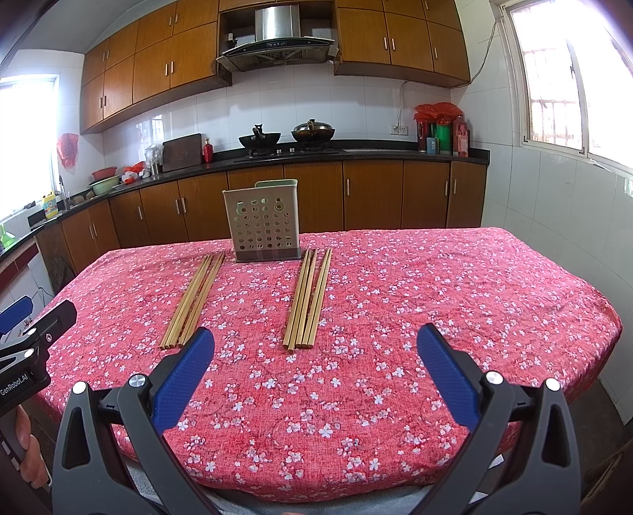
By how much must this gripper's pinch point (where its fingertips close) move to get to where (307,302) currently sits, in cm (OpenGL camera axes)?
(-1.3, -2.5, -20.3)

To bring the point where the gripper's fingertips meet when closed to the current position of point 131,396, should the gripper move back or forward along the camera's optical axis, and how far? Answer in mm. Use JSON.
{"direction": "back", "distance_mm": 77}

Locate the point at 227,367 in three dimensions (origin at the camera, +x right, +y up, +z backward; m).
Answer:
(-0.096, -0.120, -0.234)

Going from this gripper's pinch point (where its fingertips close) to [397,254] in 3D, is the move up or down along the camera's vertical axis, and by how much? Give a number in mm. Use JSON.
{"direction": "up", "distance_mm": 42}

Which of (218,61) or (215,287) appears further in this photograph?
(218,61)

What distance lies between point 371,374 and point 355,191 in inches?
57.39

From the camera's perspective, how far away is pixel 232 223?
0.43m

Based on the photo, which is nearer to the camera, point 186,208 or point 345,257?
point 345,257

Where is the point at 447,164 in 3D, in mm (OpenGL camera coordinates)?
(933, 657, -1474)

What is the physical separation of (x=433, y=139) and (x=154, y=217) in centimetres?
228.3

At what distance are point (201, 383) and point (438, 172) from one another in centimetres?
177.7

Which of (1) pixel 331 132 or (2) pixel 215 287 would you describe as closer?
(2) pixel 215 287

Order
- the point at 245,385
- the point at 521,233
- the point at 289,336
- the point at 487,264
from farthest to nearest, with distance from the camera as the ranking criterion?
the point at 521,233 > the point at 487,264 > the point at 289,336 > the point at 245,385

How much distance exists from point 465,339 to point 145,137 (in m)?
2.73

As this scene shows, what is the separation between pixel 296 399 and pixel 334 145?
6.715 feet

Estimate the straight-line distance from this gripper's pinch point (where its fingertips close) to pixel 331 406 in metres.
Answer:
0.12

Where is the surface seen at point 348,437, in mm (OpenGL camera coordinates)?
(27, -151, -163)

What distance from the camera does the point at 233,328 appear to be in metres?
0.29

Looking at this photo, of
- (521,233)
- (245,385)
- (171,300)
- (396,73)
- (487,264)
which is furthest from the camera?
(396,73)

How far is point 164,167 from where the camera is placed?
1839 millimetres

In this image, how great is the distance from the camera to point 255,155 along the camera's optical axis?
1.67 meters

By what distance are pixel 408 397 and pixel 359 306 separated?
5.94 inches

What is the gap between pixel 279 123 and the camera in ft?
6.02

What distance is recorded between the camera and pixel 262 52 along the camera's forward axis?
125.4cm

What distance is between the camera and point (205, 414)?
179 mm

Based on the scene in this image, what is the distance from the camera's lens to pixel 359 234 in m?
0.57

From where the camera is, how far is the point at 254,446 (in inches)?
6.11
